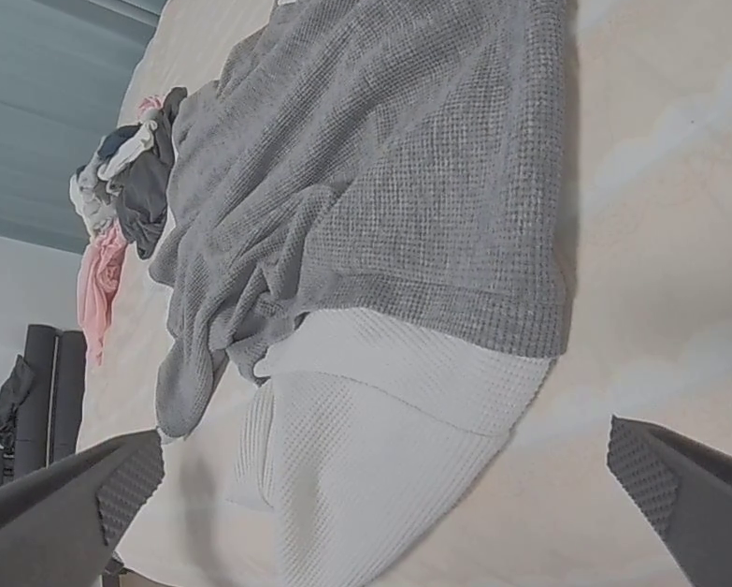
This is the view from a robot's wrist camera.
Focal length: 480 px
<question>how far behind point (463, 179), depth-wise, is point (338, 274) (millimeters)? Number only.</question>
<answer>59</answer>
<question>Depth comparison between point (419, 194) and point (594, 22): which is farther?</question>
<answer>point (419, 194)</answer>
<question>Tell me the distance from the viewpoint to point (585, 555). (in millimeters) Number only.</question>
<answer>176</answer>
